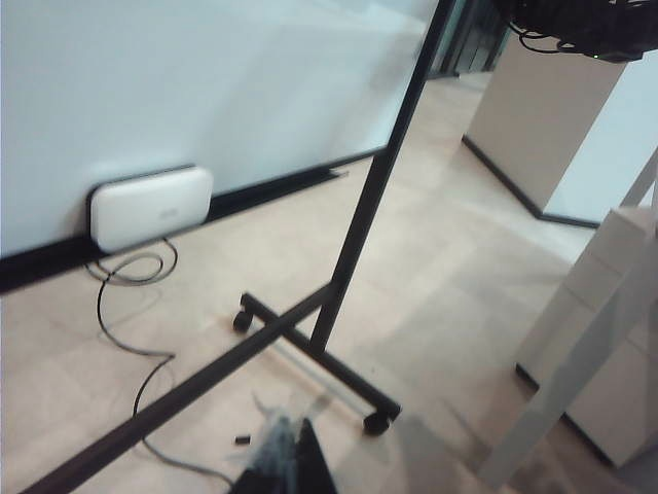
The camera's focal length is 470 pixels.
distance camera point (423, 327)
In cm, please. 155.5 cm.
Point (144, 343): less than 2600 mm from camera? Yes.
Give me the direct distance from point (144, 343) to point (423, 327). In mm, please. 856 mm.
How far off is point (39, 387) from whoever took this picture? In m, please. 1.034 m.
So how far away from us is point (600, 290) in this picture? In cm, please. 121.6 cm.
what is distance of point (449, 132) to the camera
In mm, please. 3547 mm.
